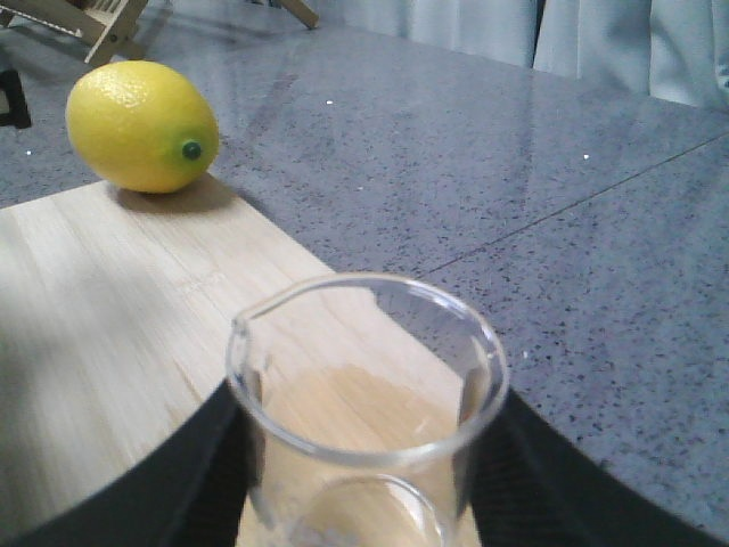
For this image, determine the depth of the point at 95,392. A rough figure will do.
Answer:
18cm.
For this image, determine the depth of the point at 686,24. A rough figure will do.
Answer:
41cm.
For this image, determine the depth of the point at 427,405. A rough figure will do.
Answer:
13cm.
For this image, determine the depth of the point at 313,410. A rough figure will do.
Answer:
12cm.
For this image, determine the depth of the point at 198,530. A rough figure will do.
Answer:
8cm.
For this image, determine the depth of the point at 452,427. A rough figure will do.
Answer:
13cm.
